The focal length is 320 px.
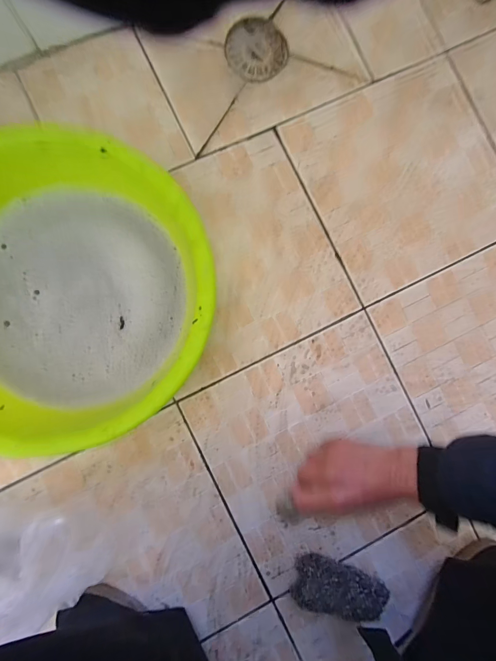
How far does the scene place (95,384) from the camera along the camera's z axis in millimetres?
401

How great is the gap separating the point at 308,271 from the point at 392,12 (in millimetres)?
436

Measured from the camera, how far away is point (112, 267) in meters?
0.414

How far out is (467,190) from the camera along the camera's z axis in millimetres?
502

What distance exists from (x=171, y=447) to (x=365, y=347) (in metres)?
0.313

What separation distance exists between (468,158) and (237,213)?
37.7cm

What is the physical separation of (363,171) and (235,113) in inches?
8.43

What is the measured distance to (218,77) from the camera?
0.488m

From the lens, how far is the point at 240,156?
18.84 inches

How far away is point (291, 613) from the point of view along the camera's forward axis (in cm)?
45.3

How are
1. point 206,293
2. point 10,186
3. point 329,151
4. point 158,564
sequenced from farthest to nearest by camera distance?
point 329,151 → point 158,564 → point 10,186 → point 206,293

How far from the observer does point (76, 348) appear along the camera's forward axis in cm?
40.4

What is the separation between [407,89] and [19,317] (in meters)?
0.652

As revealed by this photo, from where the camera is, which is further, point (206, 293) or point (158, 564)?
point (158, 564)

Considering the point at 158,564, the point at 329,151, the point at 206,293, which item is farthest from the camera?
the point at 329,151

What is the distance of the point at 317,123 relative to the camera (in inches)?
19.24

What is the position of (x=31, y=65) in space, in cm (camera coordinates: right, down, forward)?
(-31.1, -38.0, 46.1)

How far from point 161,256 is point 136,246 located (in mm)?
35

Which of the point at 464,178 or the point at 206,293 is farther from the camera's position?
the point at 464,178

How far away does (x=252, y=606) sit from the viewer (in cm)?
44.6

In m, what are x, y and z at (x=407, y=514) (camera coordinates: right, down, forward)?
(0.229, 0.265, 0.461)

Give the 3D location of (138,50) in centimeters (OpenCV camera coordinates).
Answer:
(-16.1, -41.1, 47.1)

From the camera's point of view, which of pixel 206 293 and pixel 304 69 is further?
pixel 304 69
